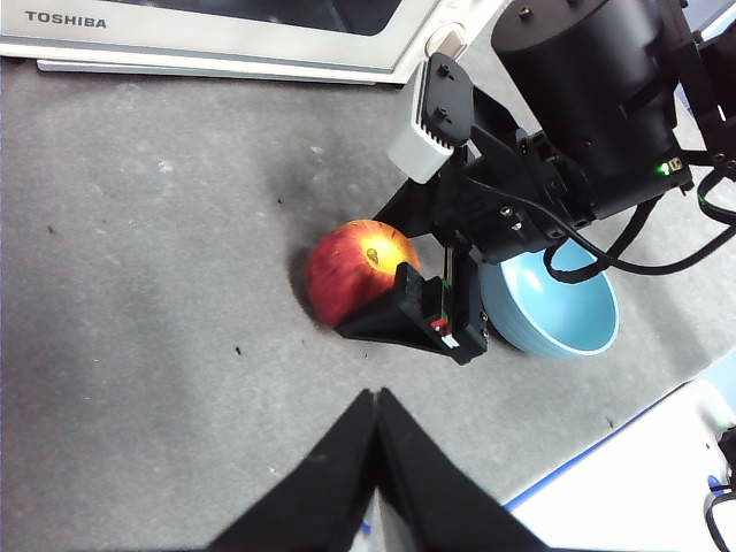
Is the apple at (x=358, y=270) to the gripper's left or to its right? Tell me briefly.
The answer is left.

Compute the x-y correction (gripper frame, no approach) needed to point the gripper at the oven at (x=220, y=35). (Unit: centimeters) Tell me briefly.
Jog 10.8 cm left and 10.0 cm up.

In this image, is the bowl at (x=552, y=304) less than 73 cm from the tips of the fingers?
yes

